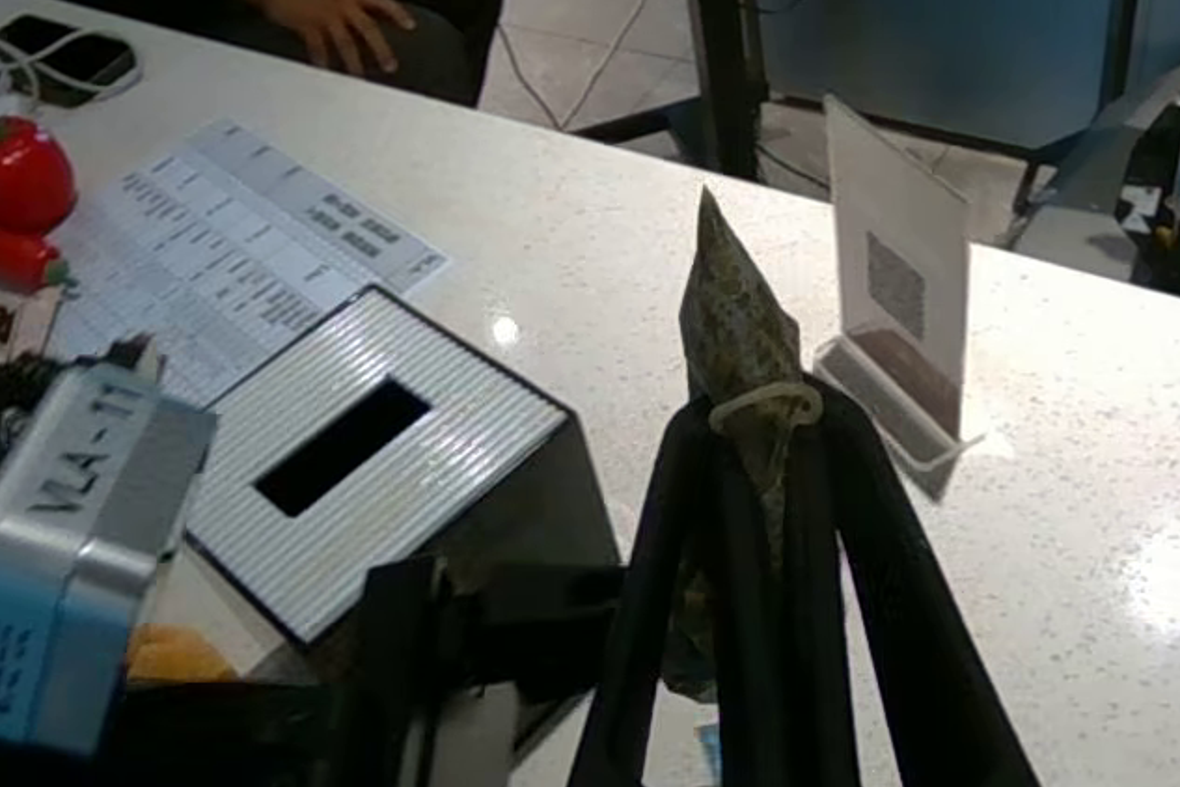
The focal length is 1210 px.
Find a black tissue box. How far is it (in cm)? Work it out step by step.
Position in the image: (366, 442)
Endpoints: (200, 549), (556, 400)
Span in pixels = sqrt((556 - 200)^2 + (549 - 400)^2) = 386 px
Actual span ≈ 14.2 cm
Depth = focal length * actual span / span in pixels = 1210 * 14.2 / 386 = 44.5 cm
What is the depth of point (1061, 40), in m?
1.81
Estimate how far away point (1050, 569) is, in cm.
55.5
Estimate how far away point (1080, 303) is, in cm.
65.8
